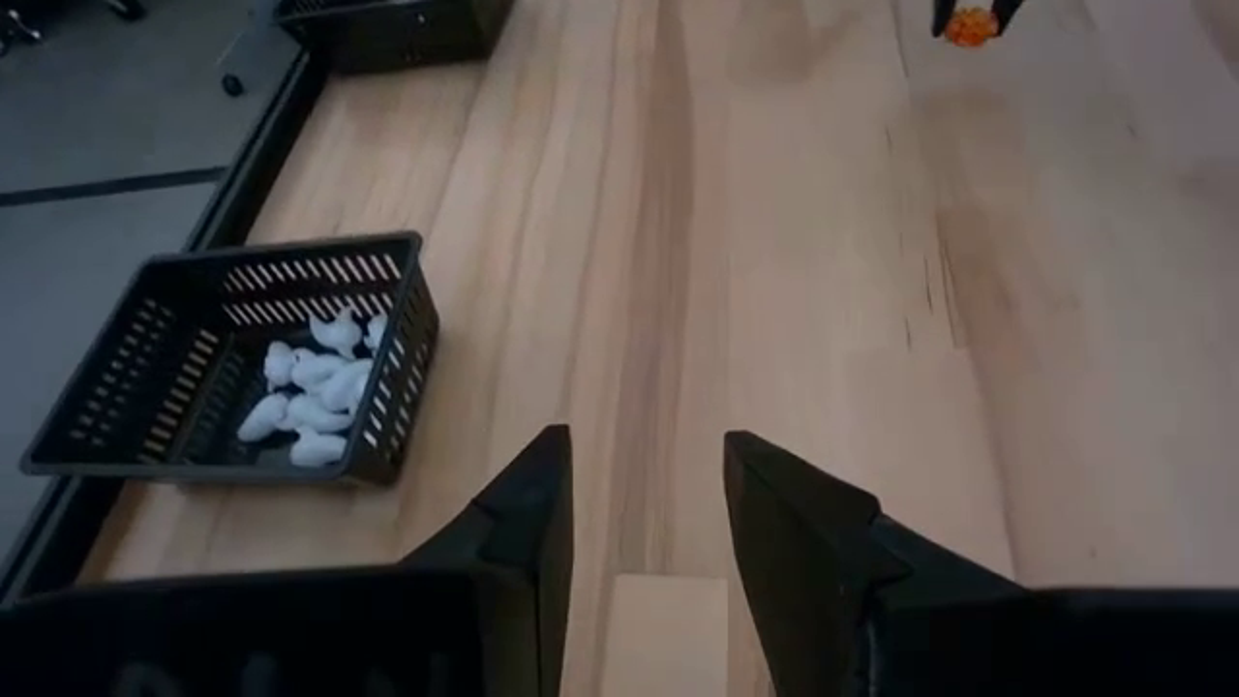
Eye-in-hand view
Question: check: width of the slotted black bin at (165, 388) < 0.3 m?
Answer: Yep

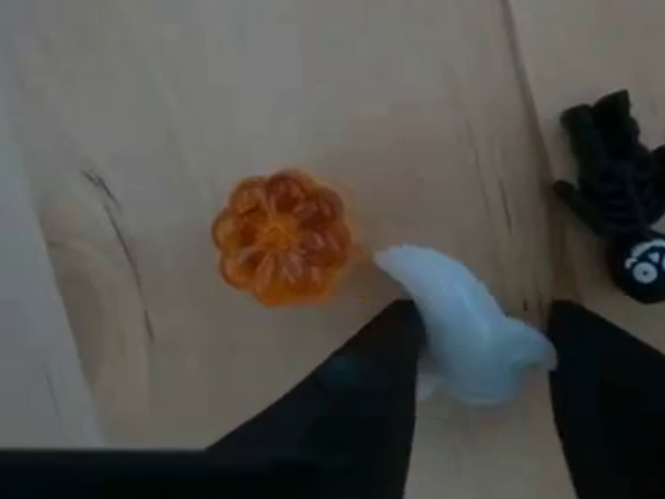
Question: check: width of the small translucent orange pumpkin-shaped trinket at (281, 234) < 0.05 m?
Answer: Yep

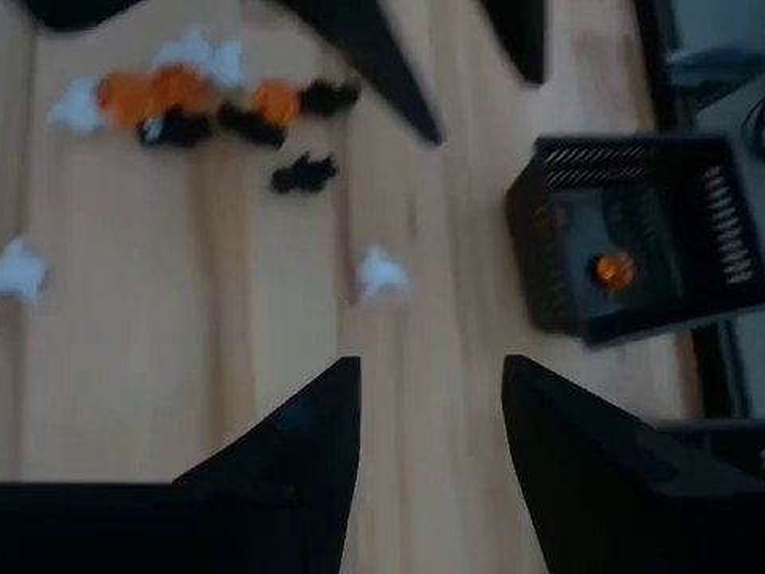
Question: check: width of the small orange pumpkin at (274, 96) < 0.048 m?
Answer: Yep

